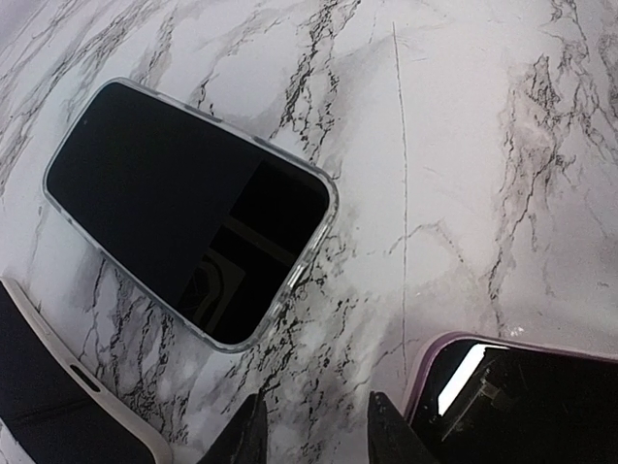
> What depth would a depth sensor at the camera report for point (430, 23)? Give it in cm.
14.0 centimetres
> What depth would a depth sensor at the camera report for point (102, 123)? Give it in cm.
13.9 centimetres
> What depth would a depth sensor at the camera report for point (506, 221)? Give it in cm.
11.3 centimetres
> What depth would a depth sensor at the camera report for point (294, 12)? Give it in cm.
15.3 centimetres
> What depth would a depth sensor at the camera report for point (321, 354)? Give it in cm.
11.2 centimetres
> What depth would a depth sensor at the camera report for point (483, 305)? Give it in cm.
10.7 centimetres
